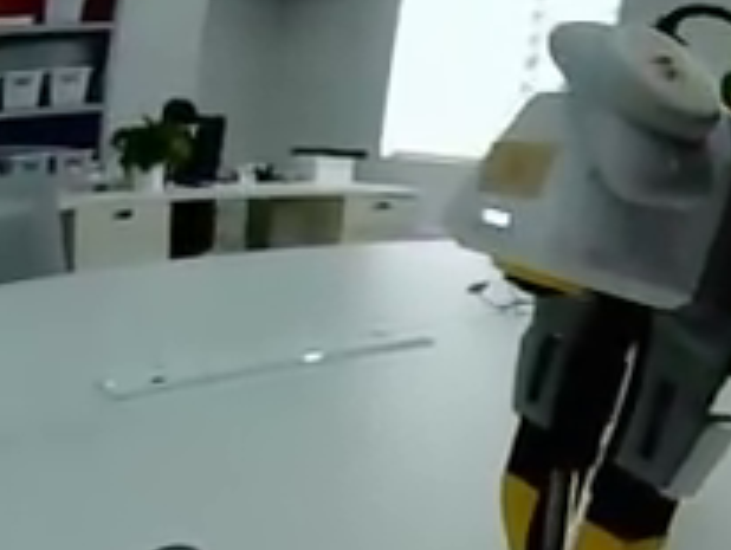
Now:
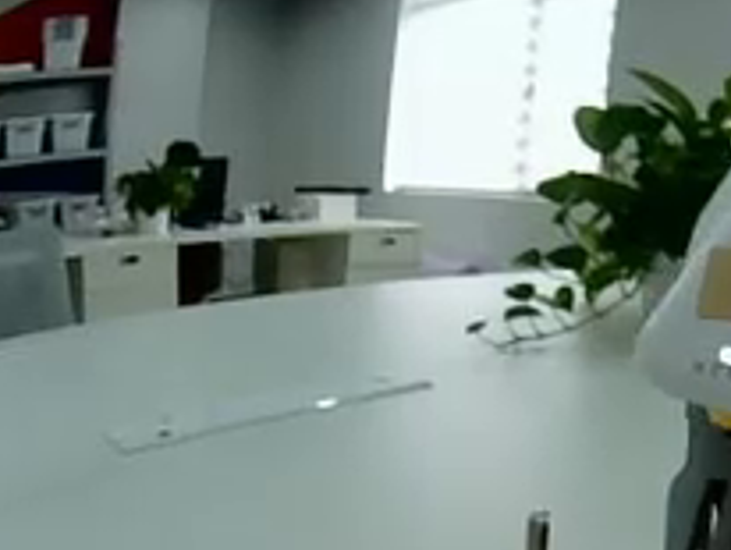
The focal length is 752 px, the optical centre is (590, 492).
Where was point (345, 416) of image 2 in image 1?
[342, 369]
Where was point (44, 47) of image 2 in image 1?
[45, 1]
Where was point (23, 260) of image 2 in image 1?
[15, 211]
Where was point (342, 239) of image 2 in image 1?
[337, 202]
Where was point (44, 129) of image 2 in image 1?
[41, 83]
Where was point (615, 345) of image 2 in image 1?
hidden
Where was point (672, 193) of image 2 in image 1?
hidden
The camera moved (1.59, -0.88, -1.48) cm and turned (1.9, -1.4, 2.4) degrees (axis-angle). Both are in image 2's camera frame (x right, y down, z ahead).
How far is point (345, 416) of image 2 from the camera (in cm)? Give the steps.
Match in image 1: (342, 369)
Lens distortion: too large to triangulate
Depth by eye: about 58.3 cm
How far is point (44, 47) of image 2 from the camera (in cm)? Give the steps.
Match in image 1: (45, 1)
Lens distortion: too large to triangulate
Depth by eye: about 362.0 cm
